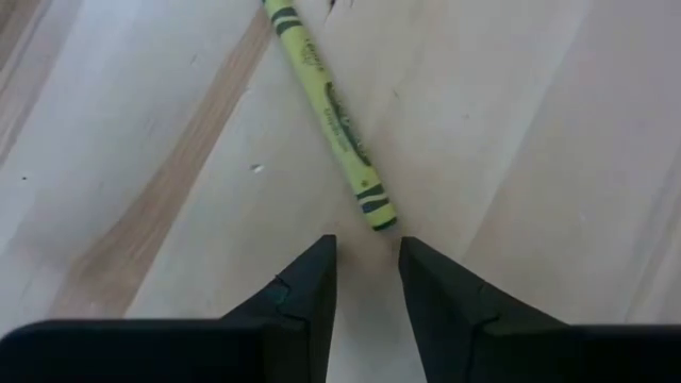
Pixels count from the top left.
(1) how much left or right till im lined up with the yellow-green crayon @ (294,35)
Answer in centimetres. Count left as positive.
Solution: 2.4
(2) Along the gripper's own up/down axis, how far is the yellow-green crayon from the gripper's pointing line (centimetres)? Count down as positive.
Solution: -6.5
(3) How far is the yellow-green crayon beyond where the jaws currently end, along the gripper axis (centimetres)?
Solution: 1.3
